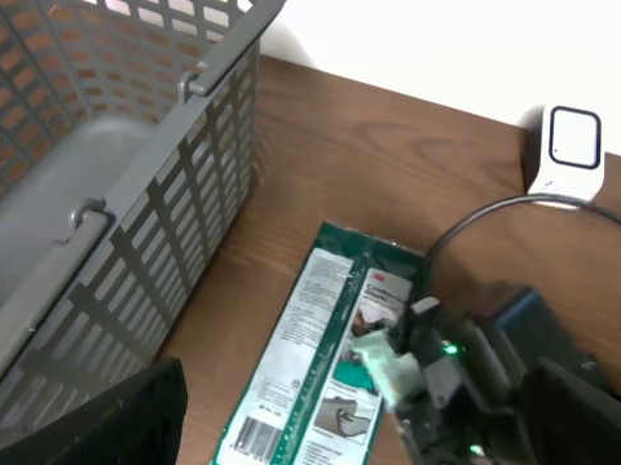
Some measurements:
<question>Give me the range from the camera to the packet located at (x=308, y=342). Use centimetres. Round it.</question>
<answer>44 centimetres</answer>
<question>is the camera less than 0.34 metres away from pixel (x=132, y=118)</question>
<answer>No</answer>
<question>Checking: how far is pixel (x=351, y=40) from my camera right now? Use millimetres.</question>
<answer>610 millimetres</answer>
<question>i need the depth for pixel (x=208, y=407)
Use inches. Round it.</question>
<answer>17 inches</answer>
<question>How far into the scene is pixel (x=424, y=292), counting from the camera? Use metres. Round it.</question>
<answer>0.49 metres</answer>
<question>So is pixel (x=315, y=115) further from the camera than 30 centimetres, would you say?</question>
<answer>Yes</answer>
